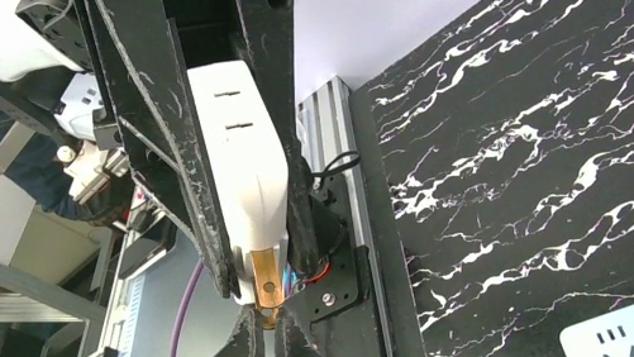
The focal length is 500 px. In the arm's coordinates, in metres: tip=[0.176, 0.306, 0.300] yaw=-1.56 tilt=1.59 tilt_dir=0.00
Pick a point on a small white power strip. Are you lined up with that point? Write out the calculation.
Small white power strip: pixel (618, 351)
Spot straight below the gripper: (269, 313)
Error right in the picture ~ 0.062 m
Error up in the picture ~ 0.071 m, after correcting for the viewing angle (in raw pixels, the point is below the landing spot)
Picture right, in the arm's axes = (cos(yaw), sin(yaw)) = (cos(-1.56), sin(-1.56)) = (0.011, -1.000)
Picture up, in the arm's axes = (-sin(yaw), cos(yaw)) = (1.000, 0.011)
Move = error right * picture right + error up * picture up = 0.062 * (0.011, -1.000) + 0.071 * (1.000, 0.011) = (0.072, -0.061) m
New position = tip + move = (0.176, 0.306) + (0.072, -0.061) = (0.248, 0.245) m
Length of the move = sqrt(0.072**2 + (-0.061)**2) = 0.094 m
Lined up (within 0.02 m)? 0.094 >= 0.02, so no
